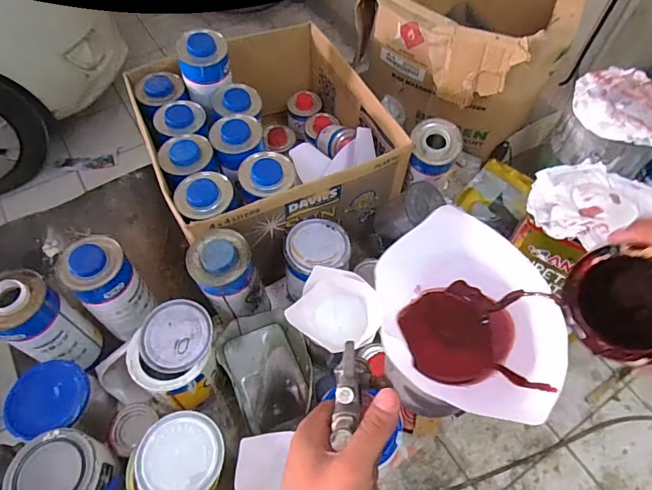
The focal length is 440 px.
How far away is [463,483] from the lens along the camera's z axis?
126.3 cm

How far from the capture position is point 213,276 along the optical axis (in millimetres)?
574

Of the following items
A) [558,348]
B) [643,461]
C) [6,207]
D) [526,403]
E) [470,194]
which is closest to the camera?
[526,403]

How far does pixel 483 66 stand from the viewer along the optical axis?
74.8 cm

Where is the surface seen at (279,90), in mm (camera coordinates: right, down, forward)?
(-103, -343, 975)

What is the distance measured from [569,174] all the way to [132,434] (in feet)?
2.234

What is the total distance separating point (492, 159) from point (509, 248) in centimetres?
70.6

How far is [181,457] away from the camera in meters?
0.491

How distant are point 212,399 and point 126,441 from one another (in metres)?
0.126

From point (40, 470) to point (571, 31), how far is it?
3.416 feet

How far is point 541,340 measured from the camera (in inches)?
10.43

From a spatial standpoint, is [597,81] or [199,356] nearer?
[199,356]

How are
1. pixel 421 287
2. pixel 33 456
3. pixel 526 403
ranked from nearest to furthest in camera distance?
pixel 526 403 < pixel 421 287 < pixel 33 456

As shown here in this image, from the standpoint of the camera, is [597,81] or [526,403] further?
[597,81]

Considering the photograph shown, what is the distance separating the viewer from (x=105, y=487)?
20.75 inches

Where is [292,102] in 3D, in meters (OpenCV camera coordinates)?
(-0.072, -0.309, 0.951)

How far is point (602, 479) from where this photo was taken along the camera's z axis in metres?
1.287

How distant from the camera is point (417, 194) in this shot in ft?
2.323

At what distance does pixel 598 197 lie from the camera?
55.2 cm

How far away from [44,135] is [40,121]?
0.068 metres

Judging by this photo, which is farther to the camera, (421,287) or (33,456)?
(33,456)

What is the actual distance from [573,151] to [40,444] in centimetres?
90.9

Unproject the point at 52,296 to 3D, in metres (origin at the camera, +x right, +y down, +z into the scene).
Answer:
(-0.364, 0.068, 0.584)
